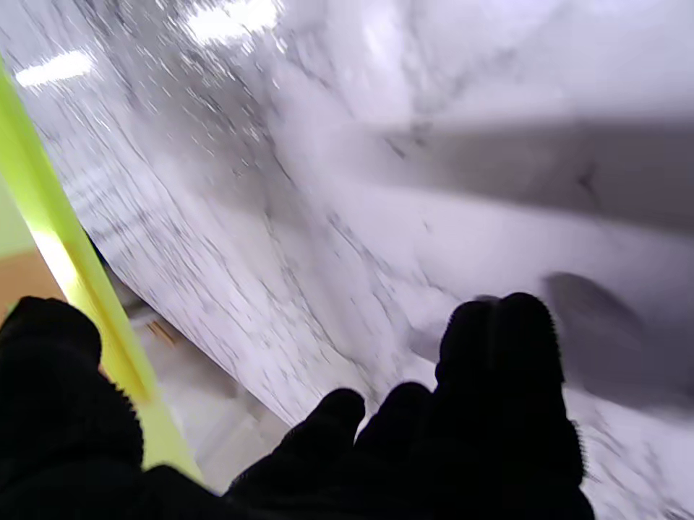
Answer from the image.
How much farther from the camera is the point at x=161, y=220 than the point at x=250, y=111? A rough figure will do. 8 inches
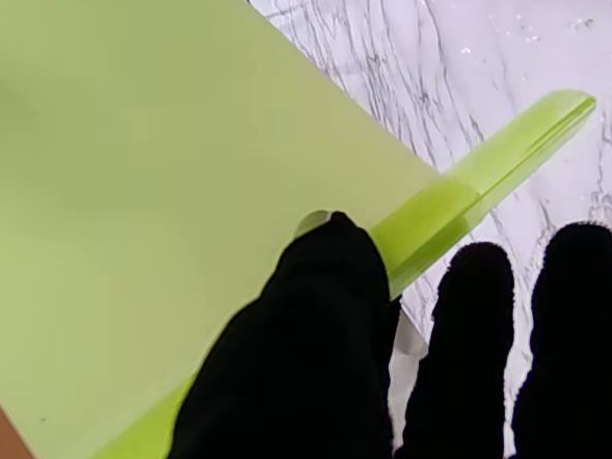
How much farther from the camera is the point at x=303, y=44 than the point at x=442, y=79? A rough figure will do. 12 inches
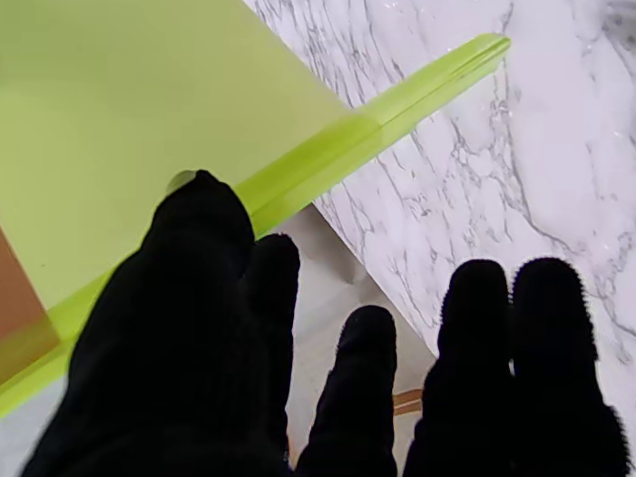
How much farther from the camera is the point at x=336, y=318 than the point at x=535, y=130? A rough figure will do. 19 inches
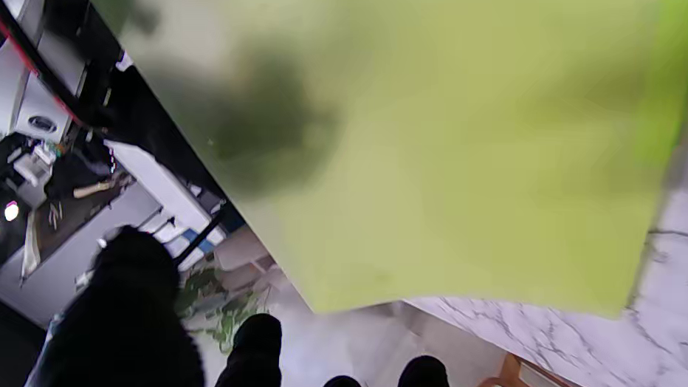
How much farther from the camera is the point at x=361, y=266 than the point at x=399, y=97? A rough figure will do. 3 inches
